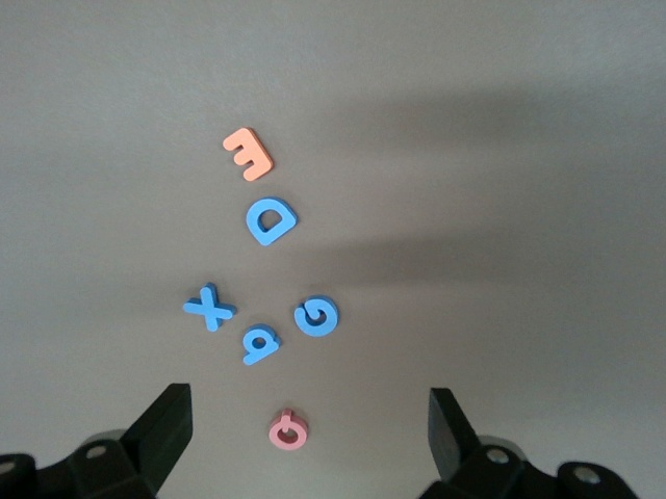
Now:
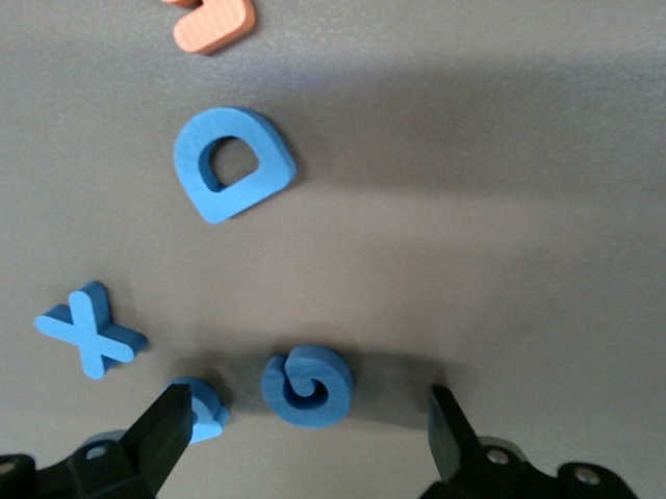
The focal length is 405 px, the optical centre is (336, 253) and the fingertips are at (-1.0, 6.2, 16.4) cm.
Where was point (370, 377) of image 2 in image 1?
[344, 304]
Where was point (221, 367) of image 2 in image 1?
[273, 314]
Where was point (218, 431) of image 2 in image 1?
[276, 347]
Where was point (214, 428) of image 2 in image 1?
[275, 346]
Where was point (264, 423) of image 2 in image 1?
[298, 339]
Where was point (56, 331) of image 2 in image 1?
[193, 309]
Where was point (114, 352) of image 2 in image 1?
[223, 315]
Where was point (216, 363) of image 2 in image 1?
[271, 313]
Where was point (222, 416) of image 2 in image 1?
[277, 339]
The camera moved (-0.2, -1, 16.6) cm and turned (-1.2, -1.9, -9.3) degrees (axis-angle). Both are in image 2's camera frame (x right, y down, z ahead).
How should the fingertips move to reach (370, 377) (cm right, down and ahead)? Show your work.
In image 1: (344, 304)
Lens distortion: small
Corrected for the turn = (344, 304) rotated by (1.2, 1.9, 9.3) degrees = (350, 297)
Disparity in y = 297 - 377 = -80 px
Pixels from centre = 297 - 253 = 44 px
Depth = (focal length · move down - pixels from centre · move ahead) / disparity = (405 · (-1) - 44 · 16.6) / (-80) = (-405 - 730.4) / (-80) = -1135.4 / (-80) = 14.2 cm
Right of the camera = (x - centre x) · depth / focal length = (370 - 336) · 14.2 / 405 = 1.2 cm
Down from the camera = (y - centre y) · depth / focal length = (377 - 253) · 14.2 / 405 = 4.3 cm
From the fingertips = (right, down, depth) - fingertips = (1.2, 4.3, 14.2) - (-1.0, 6.2, 16.4) = (2.2, -1.9, -2.2) cm
Between the fingers? no
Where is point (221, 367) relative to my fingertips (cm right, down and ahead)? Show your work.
In image 1: (273, 314)
Lens distortion: small
Corrected for the turn = (273, 314) rotated by (1.2, 1.9, 9.3) degrees = (279, 295)
Disparity in y = 295 - 367 = -72 px
Pixels from centre = 295 - 253 = 42 px
Depth = (focal length · move down - pixels from centre · move ahead) / disparity = (405 · (-1) - 42 · 16.6) / (-72) = (-405 - 697.2) / (-72) = -1102.2 / (-72) = 15.3 cm
Right of the camera = (x - centre x) · depth / focal length = (221 - 336) · 15.3 / 405 = -4.3 cm
Down from the camera = (y - centre y) · depth / focal length = (367 - 253) · 15.3 / 405 = 4.3 cm
From the fingertips = (right, down, depth) - fingertips = (-4.3, 4.3, 15.3) - (-1.0, 6.2, 16.4) = (-3.3, -1.9, -1.1) cm
Between the fingers? no
